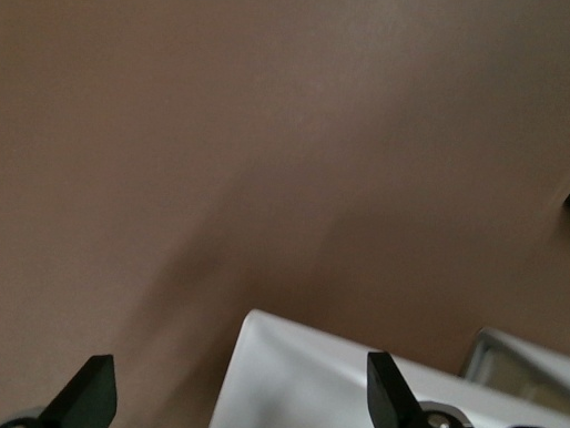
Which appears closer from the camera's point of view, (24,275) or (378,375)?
(378,375)

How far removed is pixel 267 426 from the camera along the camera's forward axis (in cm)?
28.4

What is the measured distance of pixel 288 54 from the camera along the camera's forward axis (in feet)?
1.326

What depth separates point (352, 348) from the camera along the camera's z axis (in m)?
0.265

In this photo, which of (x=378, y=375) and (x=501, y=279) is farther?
(x=501, y=279)

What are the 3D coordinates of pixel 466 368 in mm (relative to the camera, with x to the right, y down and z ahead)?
(173, 148, 418)

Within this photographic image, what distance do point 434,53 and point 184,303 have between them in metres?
0.338

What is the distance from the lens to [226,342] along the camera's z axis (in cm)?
42.6

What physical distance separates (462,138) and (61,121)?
1.274ft

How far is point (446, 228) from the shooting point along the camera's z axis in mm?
415

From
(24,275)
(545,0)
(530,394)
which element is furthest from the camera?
(24,275)

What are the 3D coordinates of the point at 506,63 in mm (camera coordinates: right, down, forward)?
(205, -140, 400)

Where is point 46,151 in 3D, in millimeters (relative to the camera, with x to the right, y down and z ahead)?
(-237, -62, 414)

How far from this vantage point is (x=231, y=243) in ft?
1.378

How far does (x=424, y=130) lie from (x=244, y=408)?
28.8cm

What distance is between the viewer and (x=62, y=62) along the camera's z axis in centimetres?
40.8

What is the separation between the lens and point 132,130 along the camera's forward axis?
0.413m

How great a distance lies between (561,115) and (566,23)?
0.084 meters

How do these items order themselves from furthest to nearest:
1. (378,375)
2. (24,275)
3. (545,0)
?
(24,275)
(545,0)
(378,375)

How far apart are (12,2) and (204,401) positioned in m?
0.439

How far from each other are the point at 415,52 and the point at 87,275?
0.385 metres

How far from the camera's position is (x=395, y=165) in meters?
0.411

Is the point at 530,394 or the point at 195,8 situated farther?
the point at 195,8
